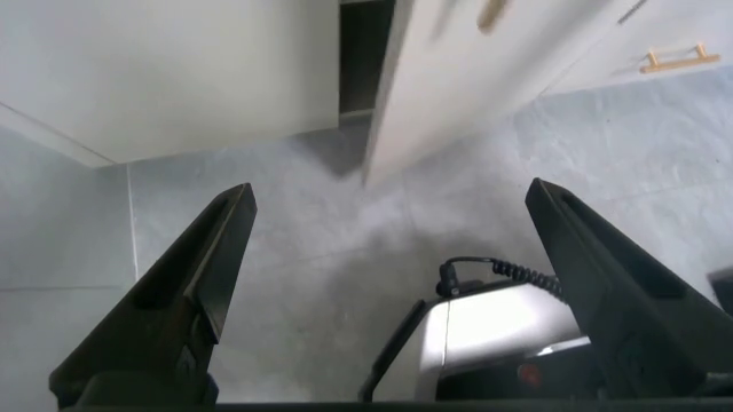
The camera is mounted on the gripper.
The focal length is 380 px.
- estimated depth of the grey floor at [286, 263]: 72.7 cm.
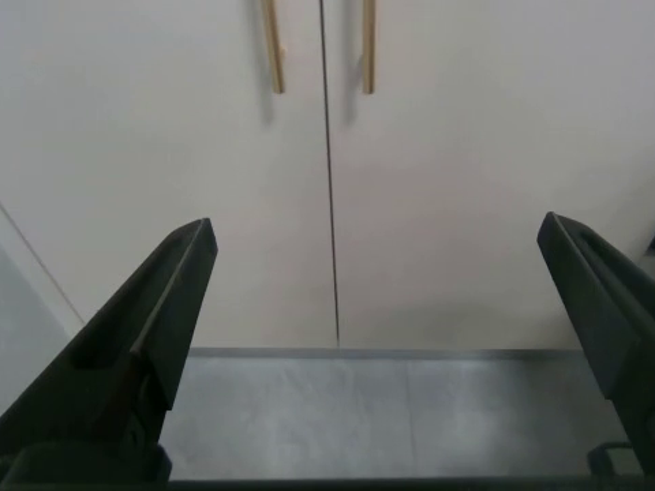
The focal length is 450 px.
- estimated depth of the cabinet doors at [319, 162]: 44.0 cm.
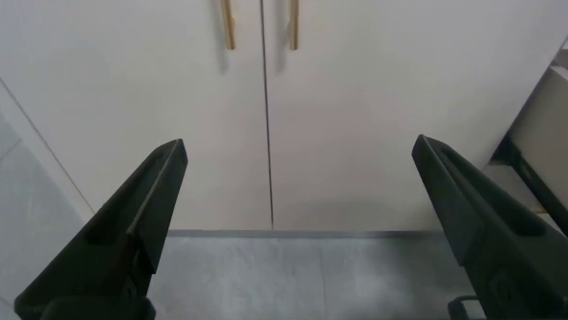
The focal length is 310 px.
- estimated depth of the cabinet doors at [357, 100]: 44.1 cm.
